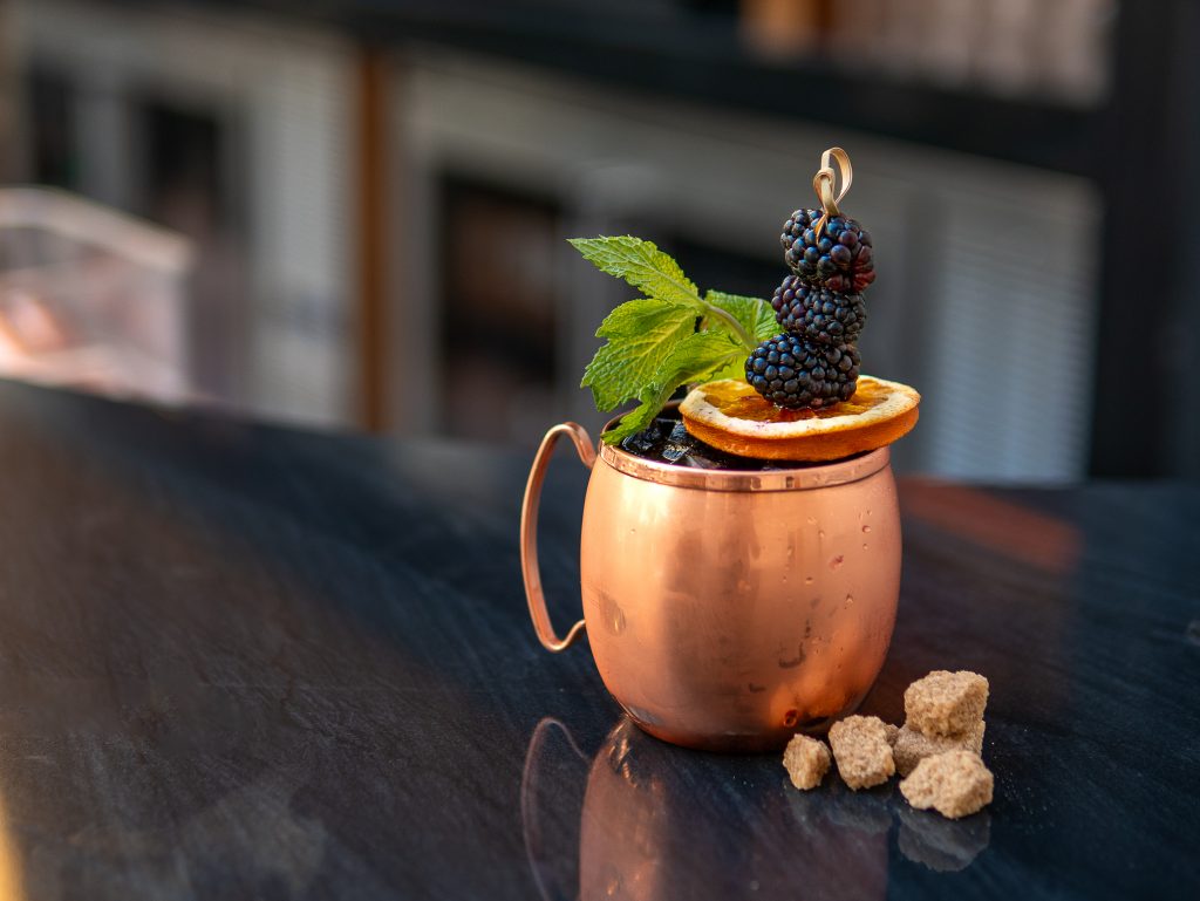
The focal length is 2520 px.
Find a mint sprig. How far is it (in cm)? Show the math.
Location: (663, 332)
Edges: (594, 396), (714, 291)
Size in the image = sqrt((714 - 594)^2 + (396 - 291)^2) = 159 px
True size: about 5.2 cm
Depth = focal length * true size / size in the image = 2520 * 5.2 / 159 = 82.4 cm
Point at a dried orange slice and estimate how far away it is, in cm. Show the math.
Location: (799, 429)
Edges: (684, 421), (914, 418)
Size in the image = sqrt((914 - 684)^2 + (421 - 418)^2) = 230 px
True size: about 7.2 cm
Depth = focal length * true size / size in the image = 2520 * 7.2 / 230 = 78.9 cm
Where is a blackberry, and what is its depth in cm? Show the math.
Location: (803, 370)
Edges: (747, 367), (857, 376)
Size in the image = sqrt((857 - 747)^2 + (376 - 367)^2) = 110 px
True size: about 3.4 cm
Depth = focal length * true size / size in the image = 2520 * 3.4 / 110 = 77.9 cm
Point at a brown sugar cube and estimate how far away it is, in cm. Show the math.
Location: (933, 745)
Edges: (892, 753), (982, 736)
Size in the image = sqrt((982 - 892)^2 + (753 - 736)^2) = 92 px
True size: about 2.9 cm
Depth = focal length * true size / size in the image = 2520 * 2.9 / 92 = 79.4 cm
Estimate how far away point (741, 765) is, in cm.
80.1
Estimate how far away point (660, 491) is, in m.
0.779
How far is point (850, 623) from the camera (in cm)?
79.2
